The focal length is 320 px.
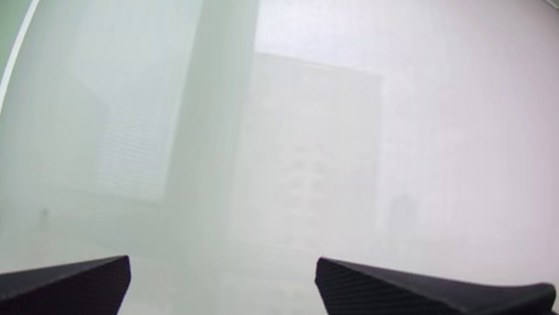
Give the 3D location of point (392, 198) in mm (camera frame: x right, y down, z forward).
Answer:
(232, 78, 623)

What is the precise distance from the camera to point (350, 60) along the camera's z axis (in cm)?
67.0

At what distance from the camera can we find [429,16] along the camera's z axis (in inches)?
28.67

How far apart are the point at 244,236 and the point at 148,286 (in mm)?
207

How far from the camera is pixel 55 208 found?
53.7 cm

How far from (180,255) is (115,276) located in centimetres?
50.6

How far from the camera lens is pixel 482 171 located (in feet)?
2.177

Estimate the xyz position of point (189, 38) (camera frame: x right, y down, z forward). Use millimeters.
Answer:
(-182, -256, 635)

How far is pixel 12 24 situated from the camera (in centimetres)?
60.0

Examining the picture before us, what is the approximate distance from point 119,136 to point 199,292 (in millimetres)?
341

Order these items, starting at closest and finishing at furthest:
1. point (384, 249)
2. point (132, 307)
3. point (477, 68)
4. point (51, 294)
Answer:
1. point (51, 294)
2. point (132, 307)
3. point (384, 249)
4. point (477, 68)

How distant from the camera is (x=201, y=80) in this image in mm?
620

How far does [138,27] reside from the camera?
0.628 meters

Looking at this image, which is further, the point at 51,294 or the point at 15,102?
the point at 15,102

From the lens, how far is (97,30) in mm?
617

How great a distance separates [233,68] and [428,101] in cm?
43.8

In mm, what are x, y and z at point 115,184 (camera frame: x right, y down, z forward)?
(-312, 50, 561)

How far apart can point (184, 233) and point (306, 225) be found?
228mm

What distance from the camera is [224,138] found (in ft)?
1.977

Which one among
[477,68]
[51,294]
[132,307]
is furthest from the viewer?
[477,68]

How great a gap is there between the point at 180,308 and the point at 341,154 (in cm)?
42.7

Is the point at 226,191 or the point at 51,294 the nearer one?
the point at 51,294

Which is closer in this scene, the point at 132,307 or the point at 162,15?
the point at 132,307
